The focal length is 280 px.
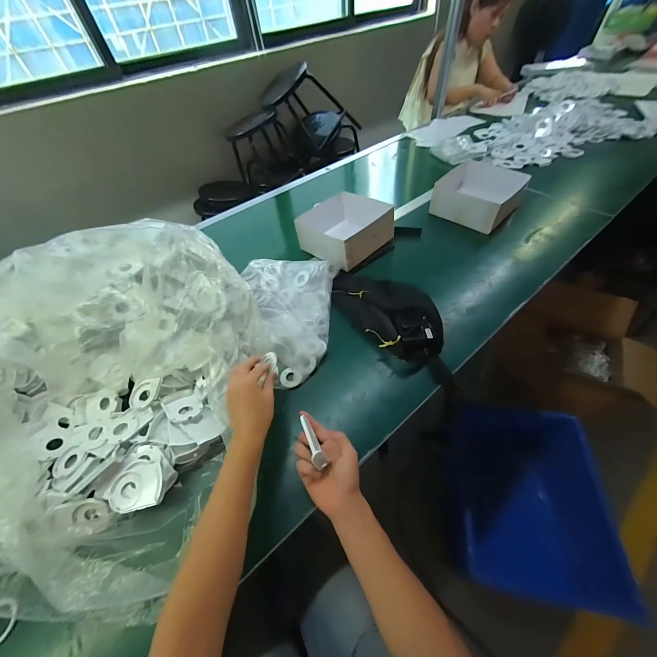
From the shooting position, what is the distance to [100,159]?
156.6cm

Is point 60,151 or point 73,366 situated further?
point 60,151

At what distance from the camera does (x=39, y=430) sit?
0.519 metres

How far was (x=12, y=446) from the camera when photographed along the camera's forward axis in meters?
0.460

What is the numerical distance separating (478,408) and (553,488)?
431 mm

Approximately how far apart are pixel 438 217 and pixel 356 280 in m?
0.422

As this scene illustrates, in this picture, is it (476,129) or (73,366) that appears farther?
(476,129)

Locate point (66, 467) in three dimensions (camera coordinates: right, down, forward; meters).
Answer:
(-0.452, 0.240, 0.477)

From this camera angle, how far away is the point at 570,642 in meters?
0.836

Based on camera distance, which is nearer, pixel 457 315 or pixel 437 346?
pixel 437 346

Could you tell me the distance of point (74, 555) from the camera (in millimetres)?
388

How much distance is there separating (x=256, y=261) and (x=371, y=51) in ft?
6.800

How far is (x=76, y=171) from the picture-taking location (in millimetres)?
1526

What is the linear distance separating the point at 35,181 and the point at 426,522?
2.413m

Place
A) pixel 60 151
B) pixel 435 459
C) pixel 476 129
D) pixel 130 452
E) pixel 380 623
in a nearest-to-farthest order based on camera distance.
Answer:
1. pixel 380 623
2. pixel 130 452
3. pixel 435 459
4. pixel 476 129
5. pixel 60 151

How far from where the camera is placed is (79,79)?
134.1 cm

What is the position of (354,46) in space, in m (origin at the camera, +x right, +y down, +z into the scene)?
(0.172, -1.865, 1.827)

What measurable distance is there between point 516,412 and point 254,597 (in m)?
1.192

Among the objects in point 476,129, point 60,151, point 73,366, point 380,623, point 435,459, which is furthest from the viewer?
point 60,151

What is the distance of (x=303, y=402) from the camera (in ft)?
1.830

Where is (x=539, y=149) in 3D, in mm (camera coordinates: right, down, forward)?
(851, -722, 1113)

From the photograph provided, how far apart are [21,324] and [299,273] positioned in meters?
0.557

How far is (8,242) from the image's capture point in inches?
54.85
